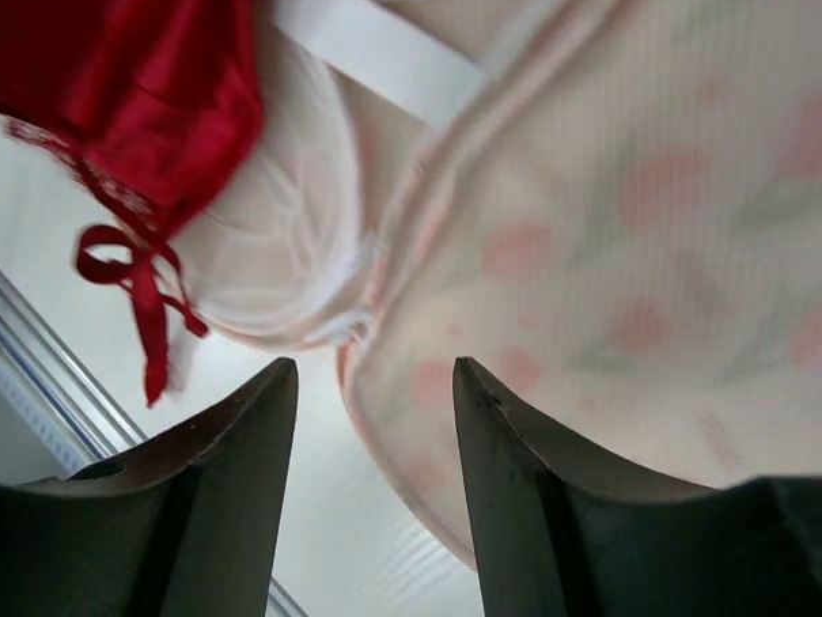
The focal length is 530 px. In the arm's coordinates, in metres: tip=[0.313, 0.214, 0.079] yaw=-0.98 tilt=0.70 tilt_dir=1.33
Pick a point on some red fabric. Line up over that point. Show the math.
Red fabric: at (125, 60)
Where the gripper would land: (461, 292)
Error right in the picture ~ -0.131 m
Error up in the picture ~ 0.082 m
Picture right, in the arm's axes = (cos(yaw), sin(yaw)) = (cos(-0.98), sin(-0.98)) = (0.557, -0.830)
Picture up, in the arm's axes = (-sin(yaw), cos(yaw)) = (0.830, 0.557)
Move = error right * picture right + error up * picture up = -0.131 * (0.557, -0.830) + 0.082 * (0.830, 0.557) = (-0.005, 0.154) m
Goal = tip + move = (0.313, 0.214) + (-0.005, 0.154) = (0.308, 0.368) m
Distance to move = sqrt((-0.005)**2 + 0.154**2) = 0.154 m
Lined up already (within 0.02 m)? 0.154 >= 0.02, so no
